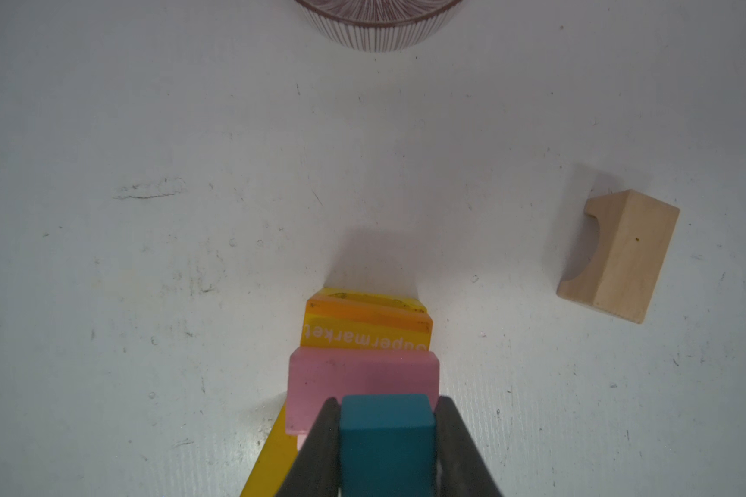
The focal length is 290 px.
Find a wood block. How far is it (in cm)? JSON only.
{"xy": [615, 282], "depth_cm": 14.5}
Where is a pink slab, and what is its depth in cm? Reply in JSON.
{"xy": [328, 372], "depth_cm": 11.3}
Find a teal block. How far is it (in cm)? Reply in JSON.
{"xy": [388, 424], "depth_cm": 8.1}
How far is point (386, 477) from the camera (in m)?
0.080
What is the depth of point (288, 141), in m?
0.167
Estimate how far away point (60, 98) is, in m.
0.162
